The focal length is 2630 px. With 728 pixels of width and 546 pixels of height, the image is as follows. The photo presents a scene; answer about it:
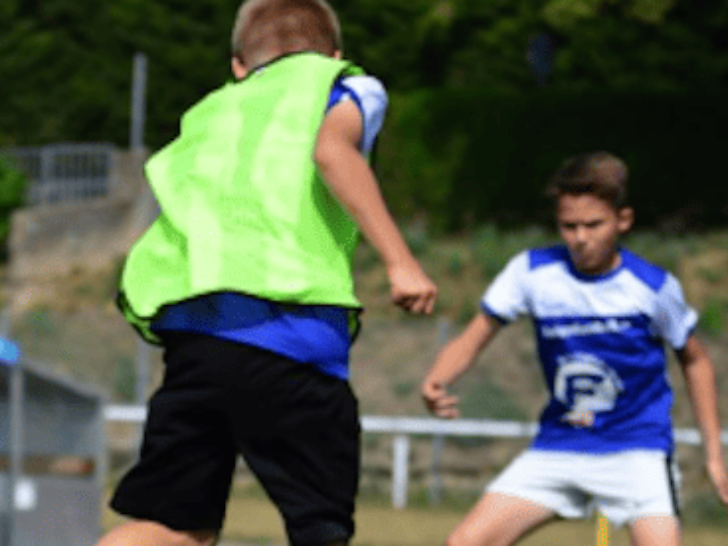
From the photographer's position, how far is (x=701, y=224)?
3381cm

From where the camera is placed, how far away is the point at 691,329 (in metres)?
8.10

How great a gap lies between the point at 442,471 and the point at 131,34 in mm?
17366

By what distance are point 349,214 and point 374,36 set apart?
3283 cm

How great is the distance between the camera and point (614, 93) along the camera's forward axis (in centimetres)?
3467

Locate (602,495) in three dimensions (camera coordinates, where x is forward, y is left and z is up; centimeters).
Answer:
(799, -71, -67)

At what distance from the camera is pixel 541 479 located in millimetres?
8028

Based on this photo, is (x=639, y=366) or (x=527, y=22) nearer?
(x=639, y=366)

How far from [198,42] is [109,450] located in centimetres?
1634

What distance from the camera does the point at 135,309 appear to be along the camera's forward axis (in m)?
5.83

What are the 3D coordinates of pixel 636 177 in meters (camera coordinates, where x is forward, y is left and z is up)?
(34.09, -3.47, 1.23)

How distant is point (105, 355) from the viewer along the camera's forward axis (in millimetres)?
24028

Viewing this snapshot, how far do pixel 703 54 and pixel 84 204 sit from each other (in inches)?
424

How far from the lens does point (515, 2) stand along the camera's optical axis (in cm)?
3885

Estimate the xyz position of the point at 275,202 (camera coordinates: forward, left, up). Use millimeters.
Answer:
(5777, 193, 154)

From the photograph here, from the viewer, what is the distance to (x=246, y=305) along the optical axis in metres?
5.71

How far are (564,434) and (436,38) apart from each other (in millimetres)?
30231

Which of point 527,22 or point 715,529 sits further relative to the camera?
point 527,22

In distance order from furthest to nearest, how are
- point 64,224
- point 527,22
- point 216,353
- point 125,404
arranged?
1. point 527,22
2. point 64,224
3. point 125,404
4. point 216,353

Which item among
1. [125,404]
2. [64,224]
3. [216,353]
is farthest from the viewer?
[64,224]

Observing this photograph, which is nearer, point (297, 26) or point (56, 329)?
point (297, 26)

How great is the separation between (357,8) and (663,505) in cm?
3064

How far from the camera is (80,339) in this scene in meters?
24.2
